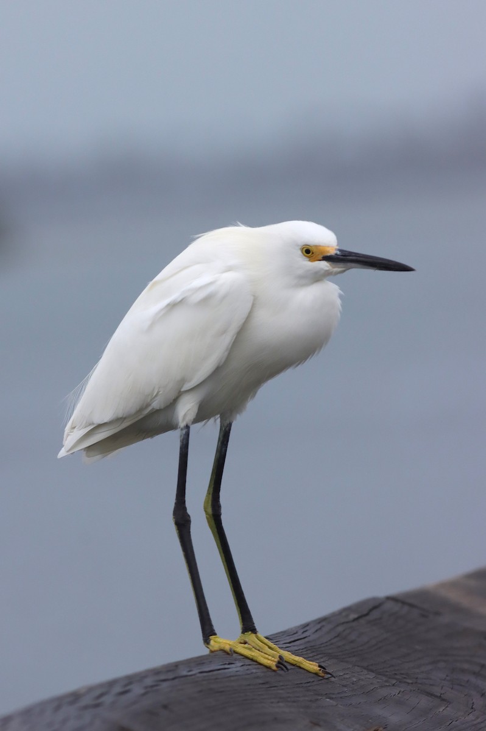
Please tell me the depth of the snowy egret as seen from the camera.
111.8 cm
